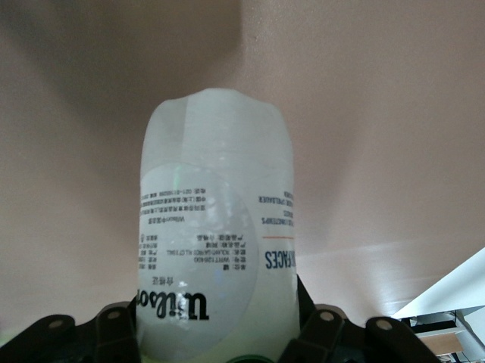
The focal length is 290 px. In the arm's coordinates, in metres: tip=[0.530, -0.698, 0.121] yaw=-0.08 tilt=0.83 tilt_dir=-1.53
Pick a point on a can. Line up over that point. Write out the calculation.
Can: pixel (215, 226)
Where the gripper would land: (210, 138)
Offset right in the picture ≈ 0.001 m
Offset up in the picture ≈ 0.077 m (measured in the arm's xy plane; from this camera angle, the point appears below the landing spot)
Picture right, in the arm's axes = (cos(yaw), sin(yaw)) = (cos(-0.08), sin(-0.08)) = (0.997, -0.080)
Picture up, in the arm's axes = (-sin(yaw), cos(yaw)) = (0.080, 0.997)
Move = offset right × picture right + offset up × picture up = 0.001 × (0.997, -0.080) + 0.077 × (0.080, 0.997) = (0.007, 0.077) m
New position = tip + move = (0.530, -0.698) + (0.007, 0.077) = (0.537, -0.621) m
Length of the move = √(0.007² + 0.077²) = 0.077 m
Lined up before the move (within 0.02 m)? 0.077 ≥ 0.02, so no
